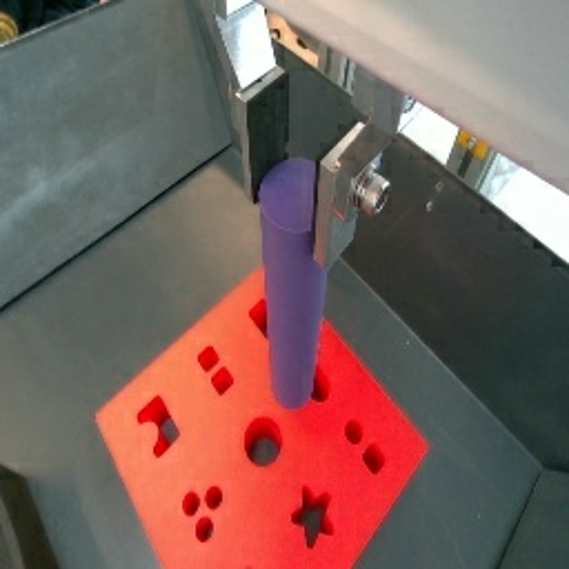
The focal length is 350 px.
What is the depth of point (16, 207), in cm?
44.2
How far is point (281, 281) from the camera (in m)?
0.166
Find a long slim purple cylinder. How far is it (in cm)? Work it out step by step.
Position in the image: (294, 285)
Opposite edges: (264, 285), (324, 281)
Size in pixels = √((324 - 264)² + (285 - 281)²) = 60 px
Actual size ≈ 3.0 cm
Distance = focal length · actual size / size in pixels = 350 · 3.0 / 60 = 17.5 cm
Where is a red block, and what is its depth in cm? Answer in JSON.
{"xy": [216, 472], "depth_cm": 31.4}
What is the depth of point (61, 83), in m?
0.459
